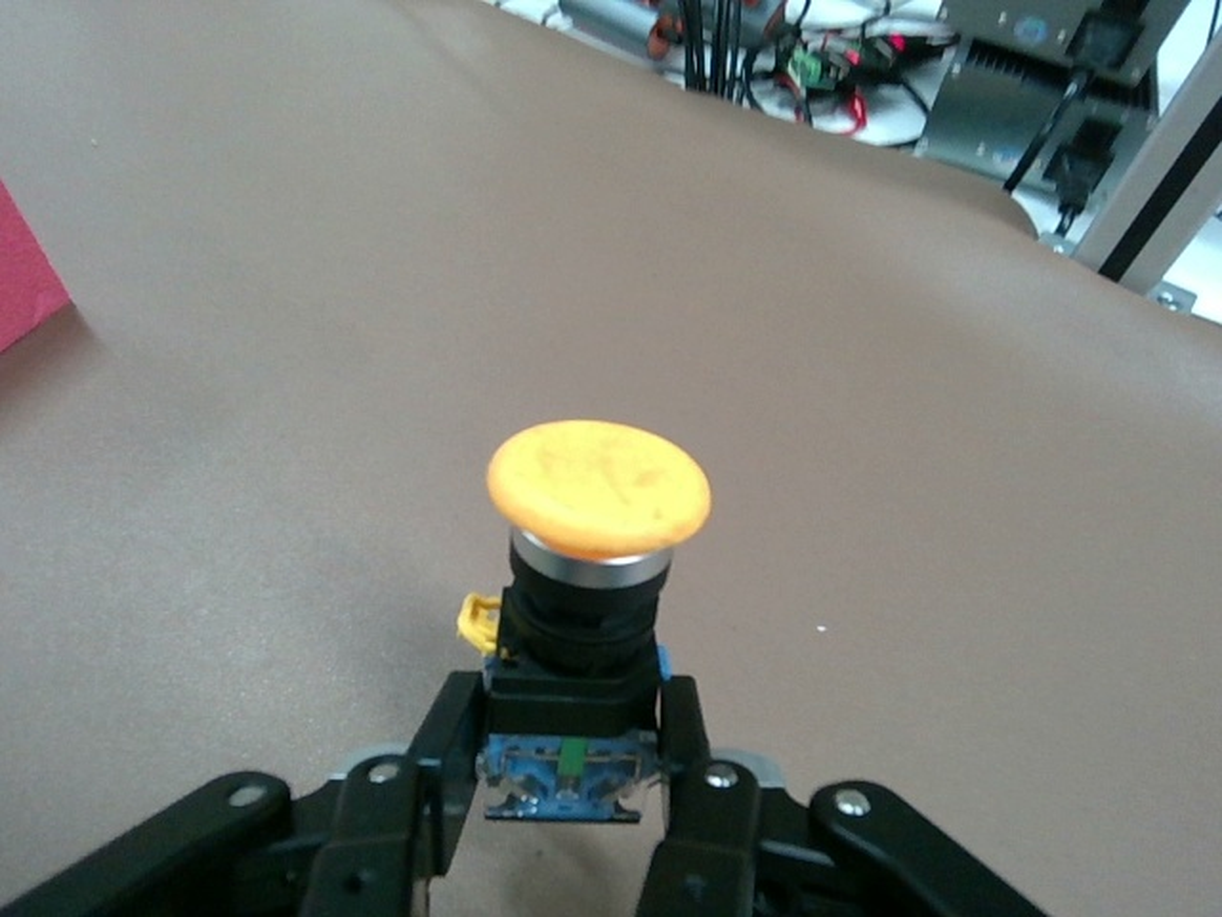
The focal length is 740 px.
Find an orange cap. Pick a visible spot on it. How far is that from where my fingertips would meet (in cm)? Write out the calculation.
Where the fingertips would meet: at (570, 746), depth ~ 16.4 cm
Orange cap: at (598, 486), depth ~ 11.7 cm
Forward = object depth - fingertip depth = 11.7 - 16.4 = -4.7 cm
Right of the fingertips ~ 0.7 cm
Down from the fingertips ~ -5.9 cm
Straight-line distance = sqrt(forward**2 + right**2 + down**2) = sqrt((-4.7)**2 + 0.7**2 + (-5.9)**2) = 7.6 cm
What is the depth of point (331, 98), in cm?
43.4
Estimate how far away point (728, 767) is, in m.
0.121
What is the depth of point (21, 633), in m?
0.210
